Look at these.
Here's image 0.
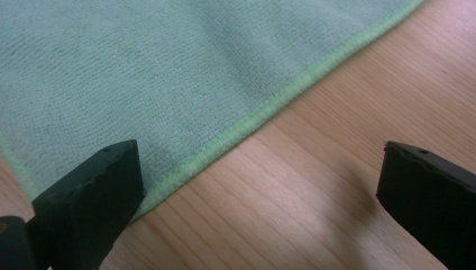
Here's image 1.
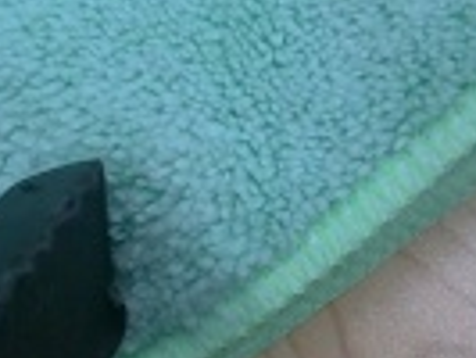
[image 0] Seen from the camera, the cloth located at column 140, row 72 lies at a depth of 12 centimetres.
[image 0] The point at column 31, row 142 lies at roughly 10 centimetres from the camera.
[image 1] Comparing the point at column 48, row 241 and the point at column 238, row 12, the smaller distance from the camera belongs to the point at column 48, row 241.
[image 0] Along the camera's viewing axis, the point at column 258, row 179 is 10 centimetres out.
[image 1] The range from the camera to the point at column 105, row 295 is 9 centimetres.
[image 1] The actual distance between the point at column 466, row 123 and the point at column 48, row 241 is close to 5 centimetres.
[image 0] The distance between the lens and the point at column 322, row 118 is 11 centimetres.
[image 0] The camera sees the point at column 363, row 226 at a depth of 10 centimetres.
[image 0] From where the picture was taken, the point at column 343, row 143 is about 11 centimetres away.
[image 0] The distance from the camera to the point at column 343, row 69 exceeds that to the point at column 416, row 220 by 5 centimetres.
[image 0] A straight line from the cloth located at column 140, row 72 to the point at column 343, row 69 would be 10 centimetres long.
